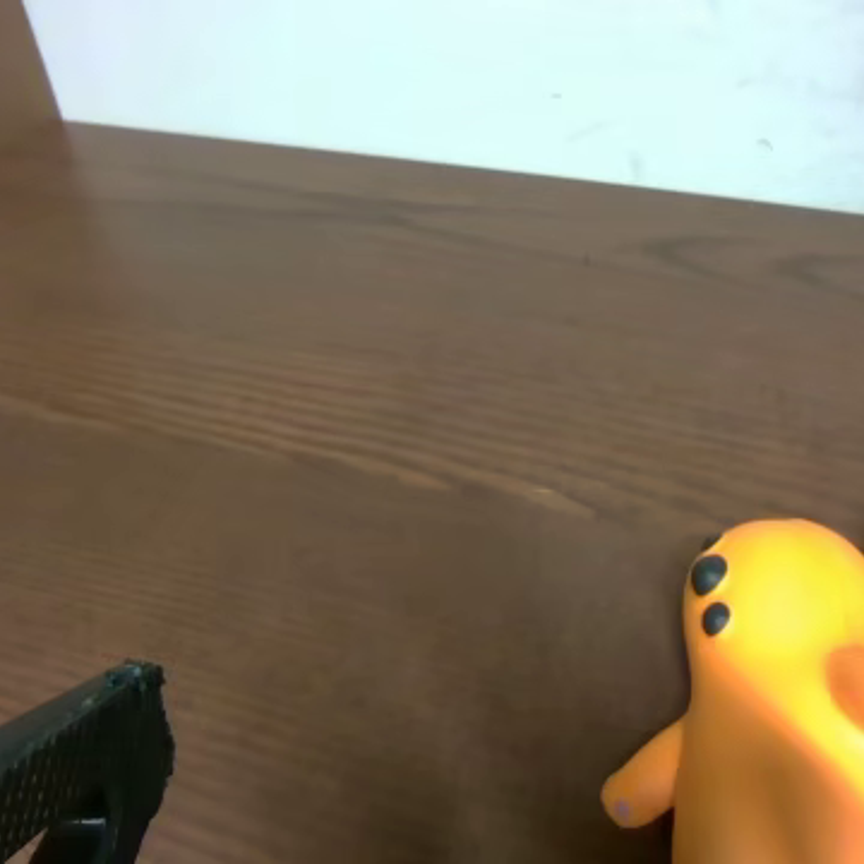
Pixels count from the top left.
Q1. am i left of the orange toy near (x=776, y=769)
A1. Yes

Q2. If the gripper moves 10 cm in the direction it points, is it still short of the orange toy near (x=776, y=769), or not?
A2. No

